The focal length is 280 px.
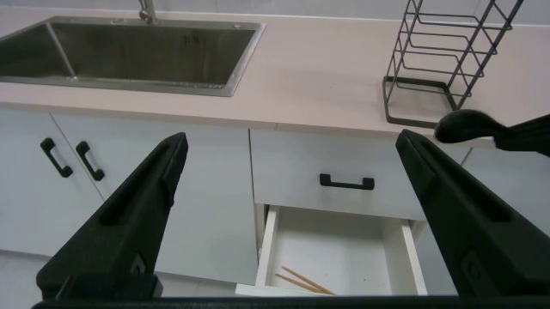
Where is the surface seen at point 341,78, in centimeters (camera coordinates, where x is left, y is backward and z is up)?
(-13.3, -56.3, 16.3)

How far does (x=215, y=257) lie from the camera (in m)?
0.782

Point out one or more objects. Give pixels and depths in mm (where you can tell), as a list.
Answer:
- spoon (468, 126)
- drawer (266, 248): 576 mm

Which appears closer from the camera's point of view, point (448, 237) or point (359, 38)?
point (448, 237)

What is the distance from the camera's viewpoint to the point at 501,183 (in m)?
0.499

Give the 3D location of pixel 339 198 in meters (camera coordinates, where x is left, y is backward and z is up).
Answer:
(-0.130, -0.568, -0.078)

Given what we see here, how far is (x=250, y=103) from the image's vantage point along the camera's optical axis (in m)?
0.483

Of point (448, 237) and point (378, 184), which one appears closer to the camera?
point (448, 237)

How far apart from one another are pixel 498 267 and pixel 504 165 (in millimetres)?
516

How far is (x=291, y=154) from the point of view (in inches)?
19.77

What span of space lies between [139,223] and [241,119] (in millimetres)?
376

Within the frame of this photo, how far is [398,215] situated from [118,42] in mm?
908

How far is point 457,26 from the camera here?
2.795 ft

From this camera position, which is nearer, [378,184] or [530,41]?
[378,184]

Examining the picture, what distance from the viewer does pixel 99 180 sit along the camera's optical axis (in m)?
0.599

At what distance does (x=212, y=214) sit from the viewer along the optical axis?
64.9 centimetres

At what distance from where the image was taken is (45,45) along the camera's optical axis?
0.835 m

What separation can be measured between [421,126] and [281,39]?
0.441 meters
